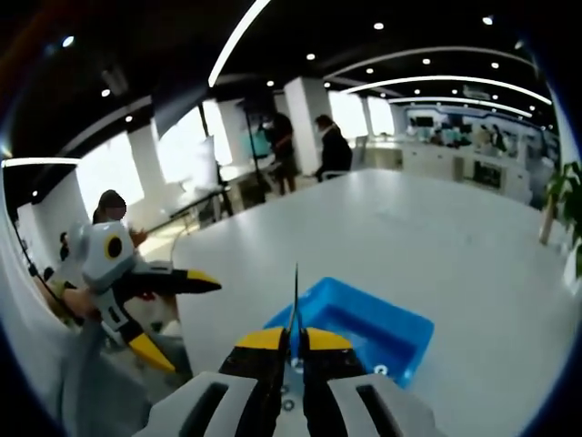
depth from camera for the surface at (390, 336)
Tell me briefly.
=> It's 20.4 centimeters away.
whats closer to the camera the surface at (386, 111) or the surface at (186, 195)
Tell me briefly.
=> I'd say the surface at (186, 195).
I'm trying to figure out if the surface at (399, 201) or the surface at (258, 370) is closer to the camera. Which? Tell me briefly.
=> The surface at (258, 370).
